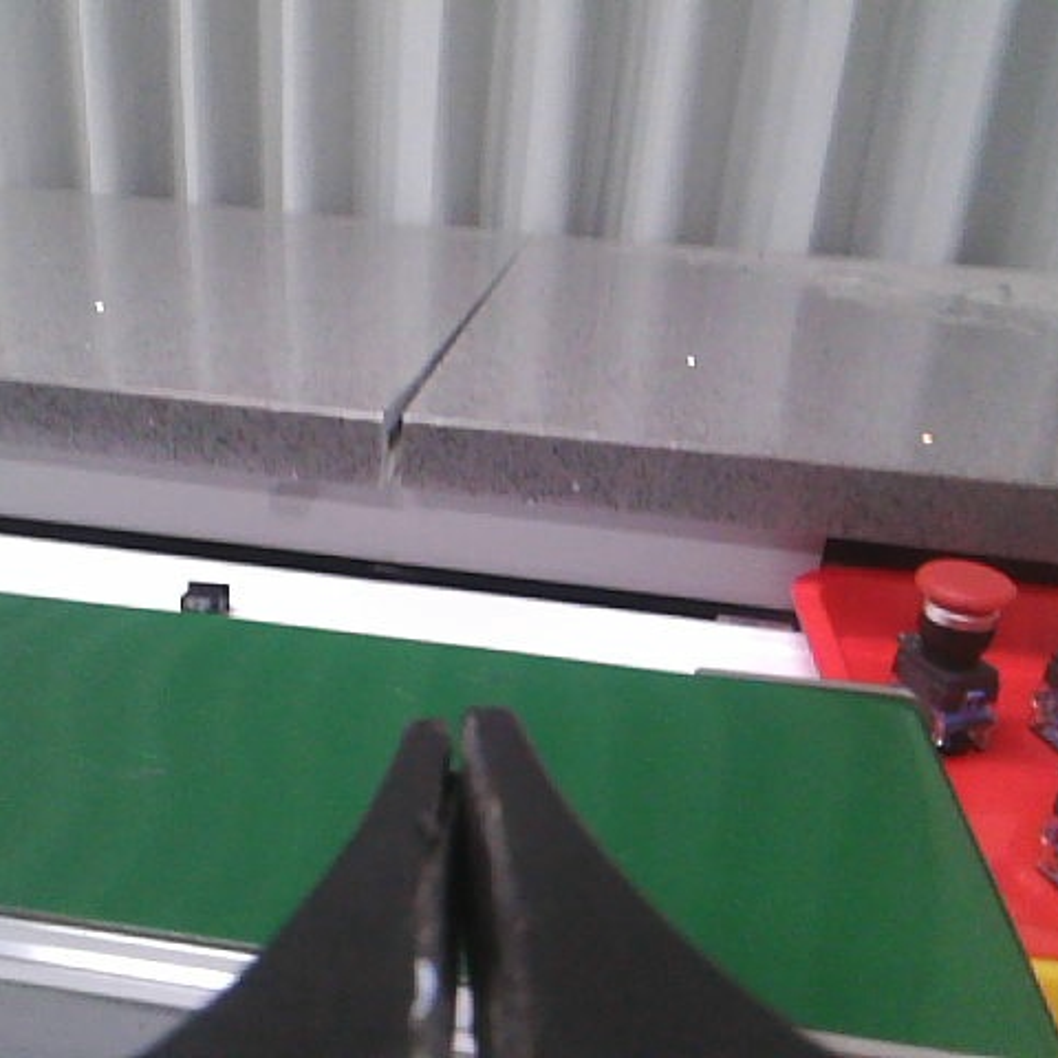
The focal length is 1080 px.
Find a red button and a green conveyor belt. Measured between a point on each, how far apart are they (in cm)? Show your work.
Red button: at (964, 585), depth ≈ 43.6 cm
Green conveyor belt: at (139, 770), depth ≈ 31.6 cm
Difference across the image ≈ 29.9 cm
Depth difference = 43.6 - 31.6 = 12.0 cm
Total distance = √(difference across the image² + depth difference²) = √(29.9² + 12.0²) = 32.2 cm
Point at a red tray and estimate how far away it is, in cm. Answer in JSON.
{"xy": [856, 611], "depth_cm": 54.2}
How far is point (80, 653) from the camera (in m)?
0.37
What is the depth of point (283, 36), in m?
1.05
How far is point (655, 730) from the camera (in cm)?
34.9
